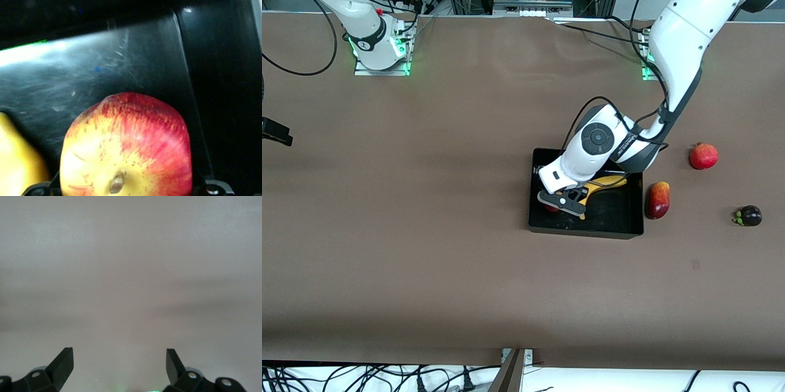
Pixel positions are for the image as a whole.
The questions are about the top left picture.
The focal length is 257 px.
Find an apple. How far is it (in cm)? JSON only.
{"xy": [127, 163], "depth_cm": 11.2}
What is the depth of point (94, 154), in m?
0.109
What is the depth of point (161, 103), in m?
0.134
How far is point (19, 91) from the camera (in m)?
0.194
